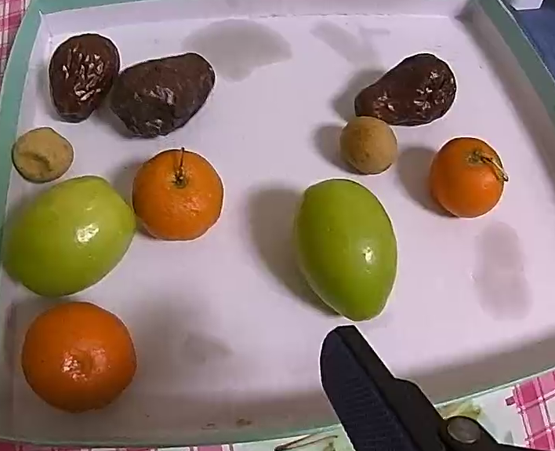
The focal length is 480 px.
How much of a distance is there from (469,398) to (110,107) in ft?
0.64

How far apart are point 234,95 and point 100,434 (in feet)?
0.56

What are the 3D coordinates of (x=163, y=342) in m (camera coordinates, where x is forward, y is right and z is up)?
(0.177, -0.042, -0.045)

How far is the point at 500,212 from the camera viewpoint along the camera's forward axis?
225 millimetres

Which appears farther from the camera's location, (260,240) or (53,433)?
(260,240)

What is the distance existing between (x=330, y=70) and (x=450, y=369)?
0.16 metres

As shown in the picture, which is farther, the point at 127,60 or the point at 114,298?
the point at 127,60

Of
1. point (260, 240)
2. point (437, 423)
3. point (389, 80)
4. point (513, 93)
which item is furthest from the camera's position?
point (513, 93)

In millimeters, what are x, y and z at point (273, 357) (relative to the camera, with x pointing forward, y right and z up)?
(180, 0, -50)

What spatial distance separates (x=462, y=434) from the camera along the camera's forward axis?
0.253 feet

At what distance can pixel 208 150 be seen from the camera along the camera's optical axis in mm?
219

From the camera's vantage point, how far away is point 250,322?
185mm

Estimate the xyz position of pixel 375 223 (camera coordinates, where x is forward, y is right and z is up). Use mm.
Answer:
(173, 36, 1)

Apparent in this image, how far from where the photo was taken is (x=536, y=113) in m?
0.25

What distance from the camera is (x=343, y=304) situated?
0.563 ft

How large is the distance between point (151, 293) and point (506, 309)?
158 millimetres

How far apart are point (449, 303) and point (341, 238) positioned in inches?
2.71

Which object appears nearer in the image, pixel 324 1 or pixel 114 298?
pixel 114 298

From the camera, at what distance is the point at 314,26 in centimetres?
27.0

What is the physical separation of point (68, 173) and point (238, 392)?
0.403ft

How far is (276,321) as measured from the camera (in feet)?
0.61

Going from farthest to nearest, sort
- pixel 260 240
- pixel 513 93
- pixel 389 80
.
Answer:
pixel 513 93
pixel 389 80
pixel 260 240

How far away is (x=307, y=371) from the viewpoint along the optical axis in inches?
7.07
